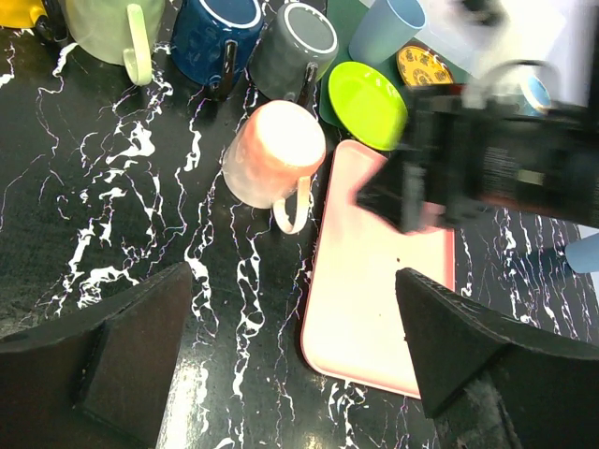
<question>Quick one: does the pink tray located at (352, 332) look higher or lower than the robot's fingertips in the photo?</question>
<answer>Lower</answer>
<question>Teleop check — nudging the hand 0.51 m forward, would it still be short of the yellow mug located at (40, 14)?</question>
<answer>No</answer>
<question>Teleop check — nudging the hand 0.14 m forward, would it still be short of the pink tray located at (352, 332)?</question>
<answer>No</answer>
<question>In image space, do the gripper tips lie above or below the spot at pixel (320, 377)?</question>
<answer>Above</answer>
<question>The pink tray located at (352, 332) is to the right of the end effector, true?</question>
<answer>Yes</answer>
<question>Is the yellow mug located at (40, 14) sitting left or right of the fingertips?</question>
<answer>Left</answer>
